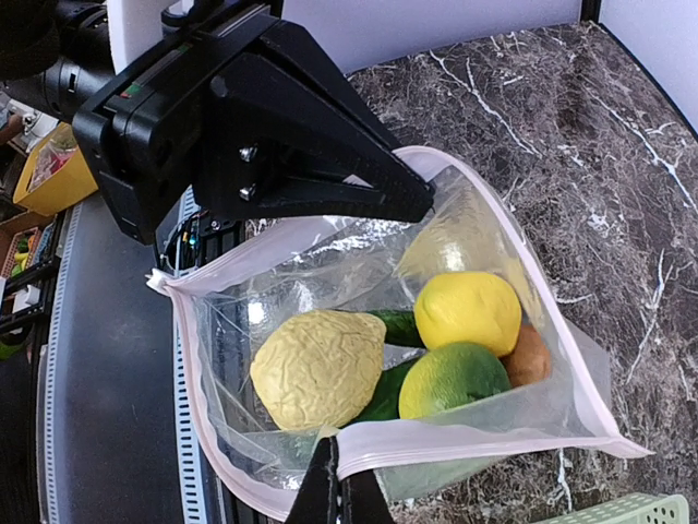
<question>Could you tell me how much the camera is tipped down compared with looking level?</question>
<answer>62 degrees</answer>
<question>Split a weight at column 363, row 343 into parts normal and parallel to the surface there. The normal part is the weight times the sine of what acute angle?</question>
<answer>42 degrees</answer>
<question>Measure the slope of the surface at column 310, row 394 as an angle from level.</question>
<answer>24 degrees</answer>
